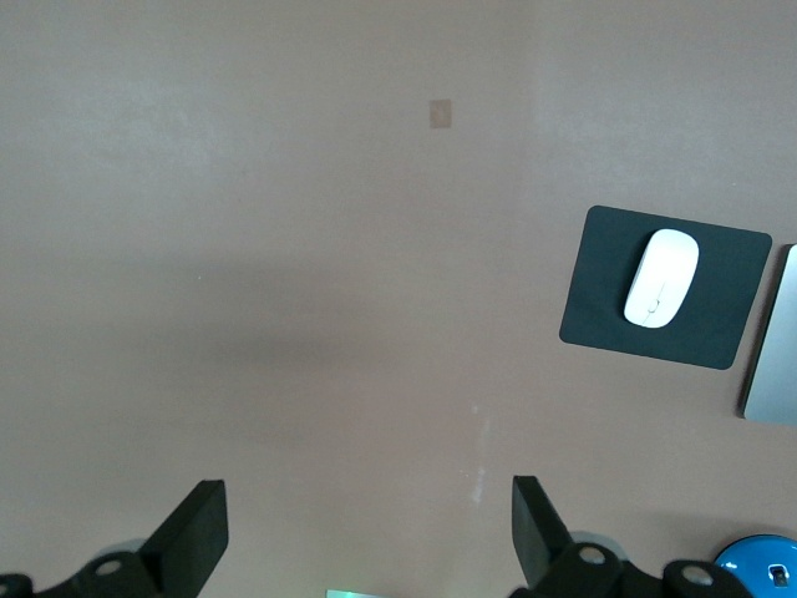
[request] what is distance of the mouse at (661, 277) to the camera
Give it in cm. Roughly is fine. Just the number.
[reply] 53
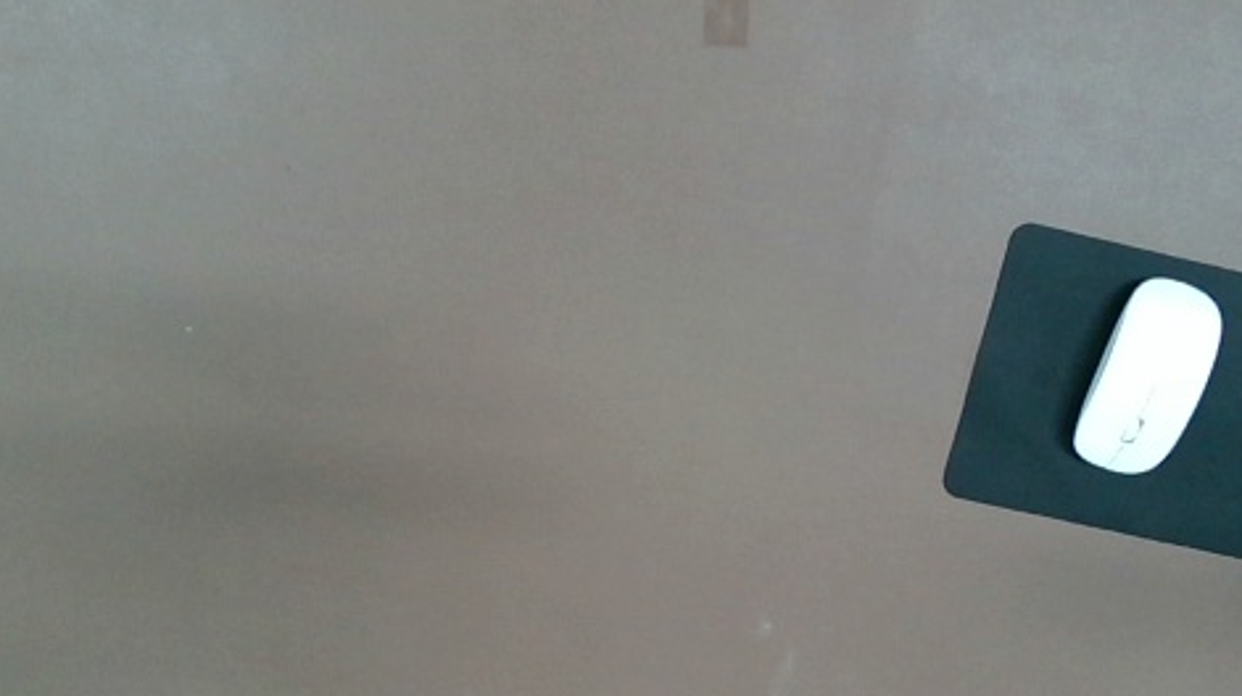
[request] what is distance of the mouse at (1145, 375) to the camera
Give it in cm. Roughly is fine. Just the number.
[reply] 56
